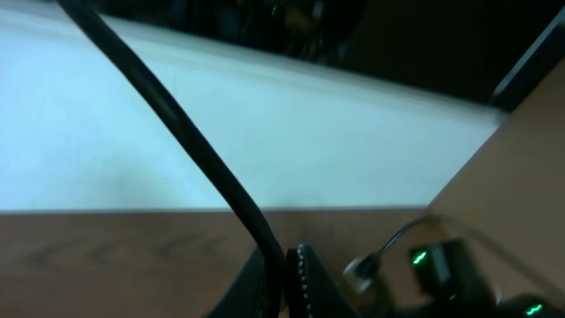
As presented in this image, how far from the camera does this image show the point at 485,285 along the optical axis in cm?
32.9

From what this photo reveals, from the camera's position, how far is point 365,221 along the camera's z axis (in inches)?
33.89

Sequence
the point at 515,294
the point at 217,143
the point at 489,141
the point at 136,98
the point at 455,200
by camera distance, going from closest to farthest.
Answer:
the point at 136,98 → the point at 217,143 → the point at 515,294 → the point at 489,141 → the point at 455,200

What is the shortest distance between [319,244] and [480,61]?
693 millimetres

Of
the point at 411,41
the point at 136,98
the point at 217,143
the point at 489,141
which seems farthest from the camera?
the point at 489,141

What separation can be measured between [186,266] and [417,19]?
2.428 feet

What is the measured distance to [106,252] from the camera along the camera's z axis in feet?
1.751

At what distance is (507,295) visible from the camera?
0.794 meters

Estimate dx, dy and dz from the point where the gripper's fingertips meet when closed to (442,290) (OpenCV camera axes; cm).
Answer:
(18.7, 12.0, 23.9)

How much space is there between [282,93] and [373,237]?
51.9 cm

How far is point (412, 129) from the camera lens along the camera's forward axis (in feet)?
2.381

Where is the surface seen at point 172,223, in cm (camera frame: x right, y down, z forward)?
(-24.6, 14.0, 62.9)

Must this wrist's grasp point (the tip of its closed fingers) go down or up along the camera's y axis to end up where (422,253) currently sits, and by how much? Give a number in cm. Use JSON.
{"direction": "down", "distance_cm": 8.5}

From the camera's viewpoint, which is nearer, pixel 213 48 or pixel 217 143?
pixel 213 48

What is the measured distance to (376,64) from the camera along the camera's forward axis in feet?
2.271

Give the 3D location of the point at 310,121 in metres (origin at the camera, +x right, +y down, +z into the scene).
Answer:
(0.054, -0.080, 0.603)

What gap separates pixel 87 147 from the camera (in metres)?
0.490

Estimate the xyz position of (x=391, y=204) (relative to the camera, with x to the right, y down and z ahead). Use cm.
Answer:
(35.4, 14.9, 94.9)

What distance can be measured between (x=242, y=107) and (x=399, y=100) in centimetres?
36.2

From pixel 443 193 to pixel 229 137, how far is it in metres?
0.796

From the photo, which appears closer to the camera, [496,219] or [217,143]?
[217,143]

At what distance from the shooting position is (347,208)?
87.5 cm

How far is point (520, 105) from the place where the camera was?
0.795m

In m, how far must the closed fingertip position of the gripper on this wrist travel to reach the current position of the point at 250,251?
0.583

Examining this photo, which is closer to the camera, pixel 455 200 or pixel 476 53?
pixel 476 53

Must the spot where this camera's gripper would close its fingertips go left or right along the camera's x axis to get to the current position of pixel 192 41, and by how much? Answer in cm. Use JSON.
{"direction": "left", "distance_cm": 15.1}

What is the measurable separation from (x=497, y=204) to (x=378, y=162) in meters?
0.393
